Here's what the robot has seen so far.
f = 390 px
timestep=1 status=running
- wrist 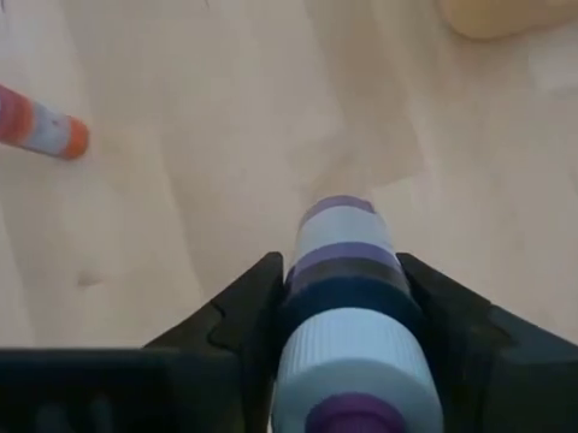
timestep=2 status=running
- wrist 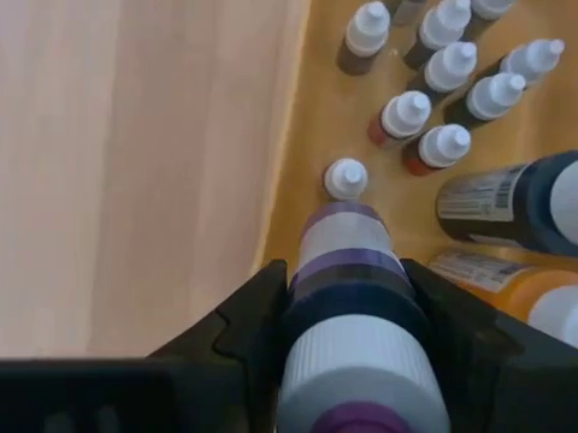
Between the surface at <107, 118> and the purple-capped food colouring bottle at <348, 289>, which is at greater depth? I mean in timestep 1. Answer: The surface at <107, 118> is the farther one.
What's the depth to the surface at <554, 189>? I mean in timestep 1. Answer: 271 millimeters, roughly.
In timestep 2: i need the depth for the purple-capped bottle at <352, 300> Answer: Around 75 millimeters.
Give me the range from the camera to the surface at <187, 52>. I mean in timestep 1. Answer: Roughly 308 millimeters.
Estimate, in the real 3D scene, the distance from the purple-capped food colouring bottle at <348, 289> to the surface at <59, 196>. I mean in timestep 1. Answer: 310 millimeters
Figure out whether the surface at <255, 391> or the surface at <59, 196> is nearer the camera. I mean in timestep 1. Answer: The surface at <255, 391> is nearer.
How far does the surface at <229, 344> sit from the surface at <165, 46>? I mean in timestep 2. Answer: That's roughly 179 millimeters.
